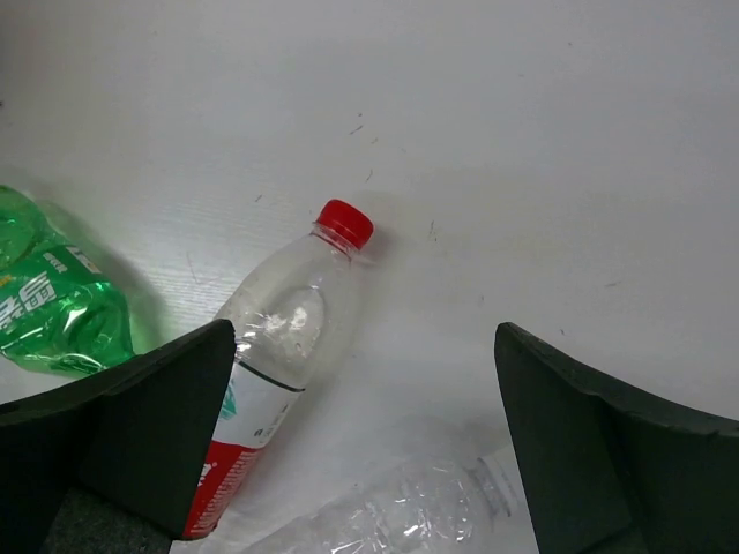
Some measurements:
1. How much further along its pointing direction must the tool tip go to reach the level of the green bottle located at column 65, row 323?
5.0 centimeters.
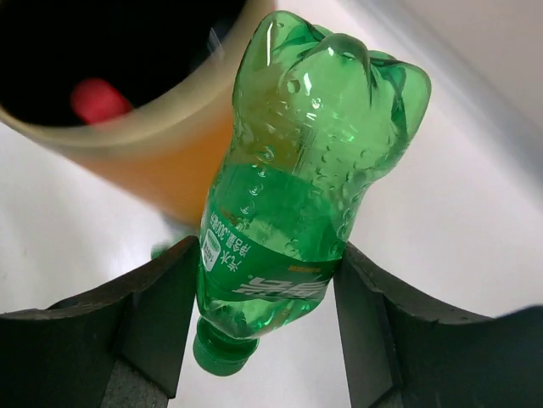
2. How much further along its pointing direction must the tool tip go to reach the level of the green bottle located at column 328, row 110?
0.7 centimeters.
